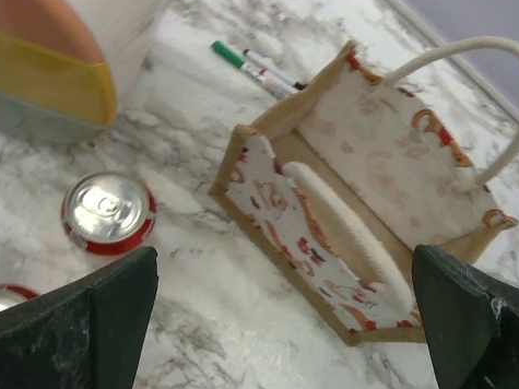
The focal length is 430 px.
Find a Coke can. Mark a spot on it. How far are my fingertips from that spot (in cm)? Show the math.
Where the fingertips would meet: at (285, 252), depth ~ 14.9 cm
Coke can: at (109, 208), depth ~ 29.9 cm
Ahead = object depth - fingertip depth = 29.9 - 14.9 = 15.0 cm
Right of the fingertips ~ -12.9 cm
Down from the fingertips ~ -1.2 cm
Total distance = sqrt(ahead**2 + right**2 + down**2) = sqrt(15.0**2 + (-12.9)**2 + (-1.2)**2) = 19.8 cm
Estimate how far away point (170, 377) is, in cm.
38.2
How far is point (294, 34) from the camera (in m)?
0.545
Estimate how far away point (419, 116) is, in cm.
38.3
